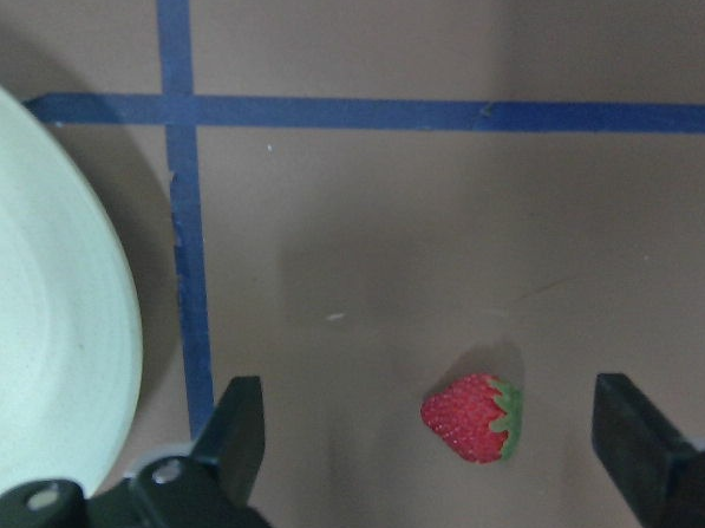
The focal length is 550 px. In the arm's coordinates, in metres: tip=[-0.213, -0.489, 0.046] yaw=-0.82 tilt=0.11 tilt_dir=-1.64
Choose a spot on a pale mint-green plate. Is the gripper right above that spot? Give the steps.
Pale mint-green plate: at (69, 312)
Going straight down, the gripper lands at: (410, 325)
Error right in the image ~ -0.117 m
Error up in the image ~ 0.014 m
Image right, in the arm's axes = (cos(yaw), sin(yaw)) = (cos(-0.82), sin(-0.82)) = (0.682, -0.731)
Image up, in the arm's axes = (-sin(yaw), cos(yaw)) = (0.731, 0.682)
Move = error right * image right + error up * image up = -0.117 * (0.682, -0.731) + 0.014 * (0.731, 0.682) = (-0.070, 0.095) m
New position = tip + move = (-0.213, -0.489) + (-0.070, 0.095) = (-0.283, -0.394) m
Length of the move = sqrt((-0.070)**2 + 0.095**2) = 0.118 m
Lined up (within 0.02 m)? 0.118 >= 0.02, so no
